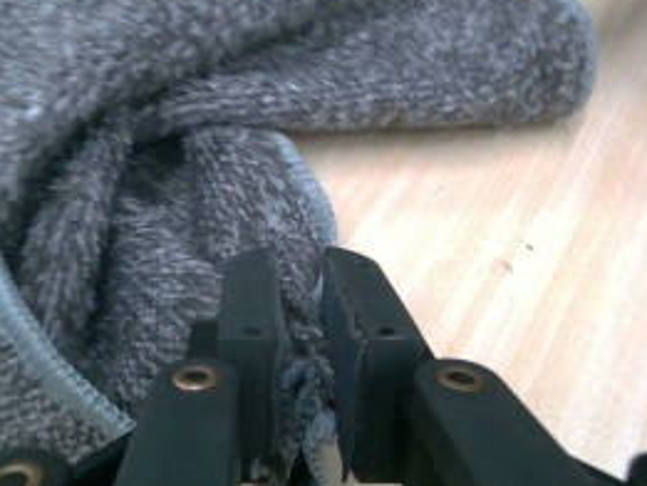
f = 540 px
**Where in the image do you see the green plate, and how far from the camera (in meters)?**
not visible

